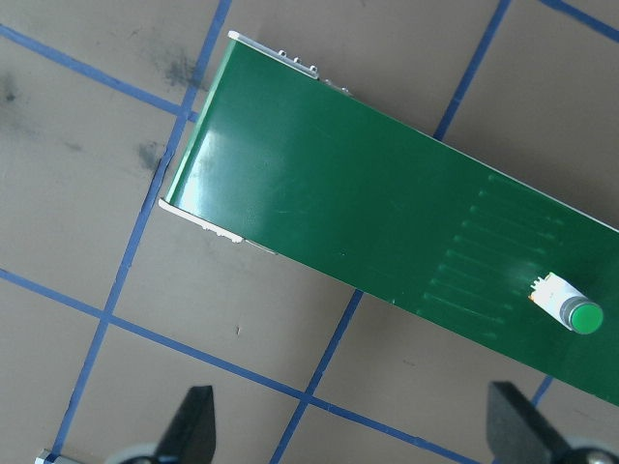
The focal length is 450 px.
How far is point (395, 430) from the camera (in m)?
0.520
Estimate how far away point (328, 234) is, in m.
0.400
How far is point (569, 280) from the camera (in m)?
0.410
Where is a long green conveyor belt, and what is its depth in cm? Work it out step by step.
Pixel: (293, 166)
Edge pixels: (389, 301), (456, 151)
Apparent span = sqrt((456 - 389)^2 + (301 - 151)^2) = 164 px
True span ≈ 14.7 cm
Distance = focal length * true span / apparent span = 450 * 14.7 / 164 = 40.3 cm
